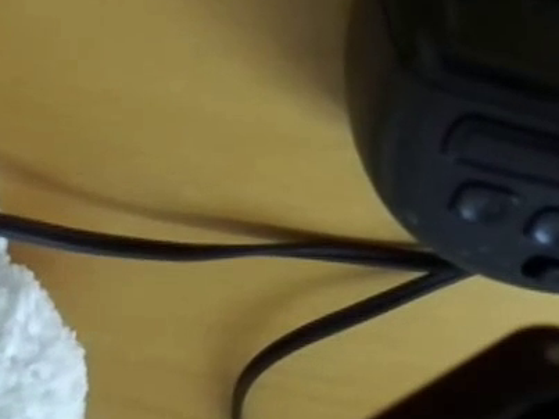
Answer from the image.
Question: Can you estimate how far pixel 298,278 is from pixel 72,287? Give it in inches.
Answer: 2.0in

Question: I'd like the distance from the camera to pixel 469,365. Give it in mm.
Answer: 116mm.

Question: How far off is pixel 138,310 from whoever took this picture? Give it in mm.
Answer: Looks like 256mm.

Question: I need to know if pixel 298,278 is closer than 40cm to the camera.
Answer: yes

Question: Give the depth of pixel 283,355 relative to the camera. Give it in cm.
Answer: 26.2cm.

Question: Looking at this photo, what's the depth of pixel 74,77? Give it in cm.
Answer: It's 20.7cm away.

